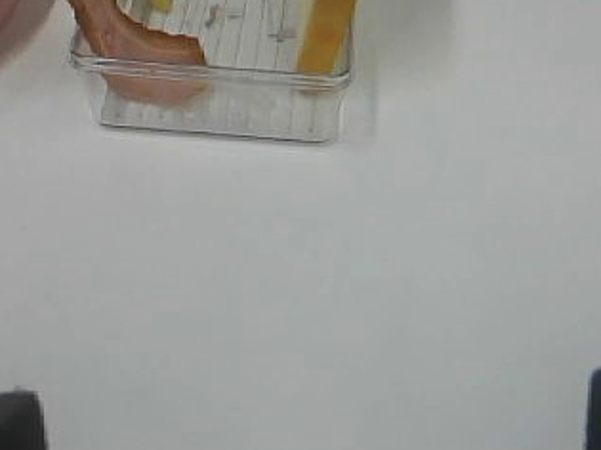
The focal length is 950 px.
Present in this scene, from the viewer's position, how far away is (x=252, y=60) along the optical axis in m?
0.512

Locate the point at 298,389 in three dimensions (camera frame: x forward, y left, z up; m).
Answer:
(0.392, 0.001, -0.067)

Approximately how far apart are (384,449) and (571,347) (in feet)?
0.312

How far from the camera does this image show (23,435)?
109 mm

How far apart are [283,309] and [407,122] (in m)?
0.131

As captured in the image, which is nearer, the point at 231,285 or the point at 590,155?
the point at 231,285

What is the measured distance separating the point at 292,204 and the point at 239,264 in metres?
0.043

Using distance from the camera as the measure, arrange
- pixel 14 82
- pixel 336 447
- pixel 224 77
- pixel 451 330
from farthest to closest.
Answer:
pixel 14 82
pixel 224 77
pixel 451 330
pixel 336 447

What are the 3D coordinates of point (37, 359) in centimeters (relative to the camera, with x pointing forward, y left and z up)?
(39.6, 10.8, -5.5)

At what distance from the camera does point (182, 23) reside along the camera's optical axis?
20.80 inches

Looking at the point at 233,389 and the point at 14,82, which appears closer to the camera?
the point at 233,389

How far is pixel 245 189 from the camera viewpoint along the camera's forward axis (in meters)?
0.457

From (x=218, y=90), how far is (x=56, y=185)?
90 mm

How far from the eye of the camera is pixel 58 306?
1.354 feet

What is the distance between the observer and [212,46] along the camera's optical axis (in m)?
0.518

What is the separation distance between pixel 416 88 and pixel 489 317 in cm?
14.4

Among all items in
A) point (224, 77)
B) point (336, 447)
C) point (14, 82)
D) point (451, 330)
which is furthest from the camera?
point (14, 82)

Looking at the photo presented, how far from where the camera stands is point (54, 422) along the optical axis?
0.379m

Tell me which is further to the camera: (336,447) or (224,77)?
(224,77)

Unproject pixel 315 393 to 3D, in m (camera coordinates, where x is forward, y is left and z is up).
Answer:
(0.391, -0.006, -0.069)

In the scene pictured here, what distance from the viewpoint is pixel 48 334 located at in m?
0.404

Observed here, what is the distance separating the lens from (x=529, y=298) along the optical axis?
0.424m

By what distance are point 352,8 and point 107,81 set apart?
0.122 metres
